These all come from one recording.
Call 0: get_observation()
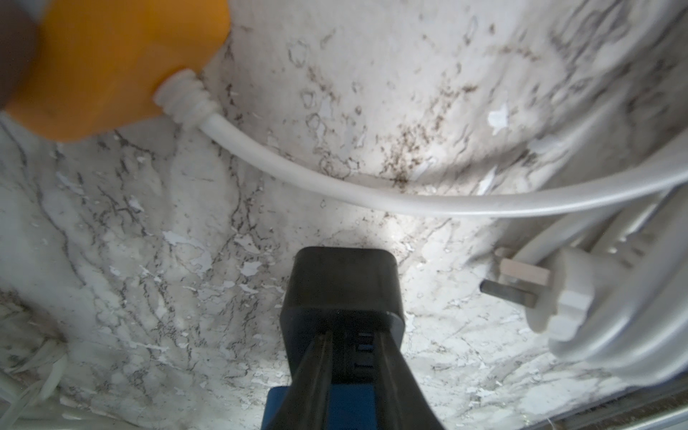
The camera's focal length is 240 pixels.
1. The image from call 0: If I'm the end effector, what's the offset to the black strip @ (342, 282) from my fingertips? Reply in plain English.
Along the gripper's own axes, the black strip @ (342, 282) is offset from the fingertips by 2 mm left, 22 mm up and 12 mm forward.
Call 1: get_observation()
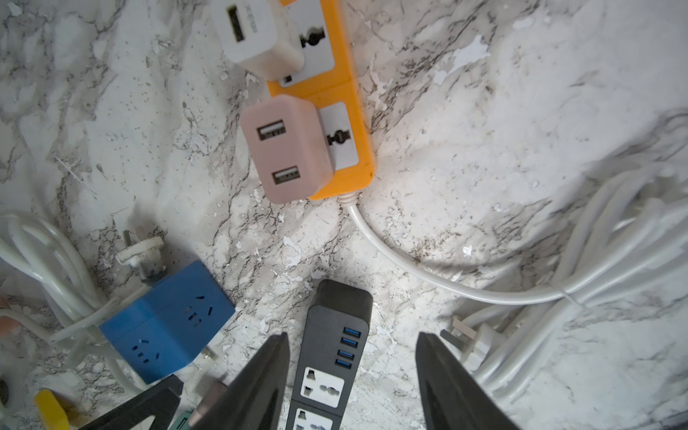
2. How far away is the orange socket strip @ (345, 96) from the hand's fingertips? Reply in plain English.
The separation between the fingertips and the orange socket strip @ (345, 96) measures 116 mm.
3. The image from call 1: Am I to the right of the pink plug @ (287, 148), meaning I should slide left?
Yes.
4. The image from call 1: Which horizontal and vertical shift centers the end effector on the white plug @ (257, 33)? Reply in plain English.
Getting the TCP in line with the white plug @ (257, 33) takes 38 mm left and 105 mm up.
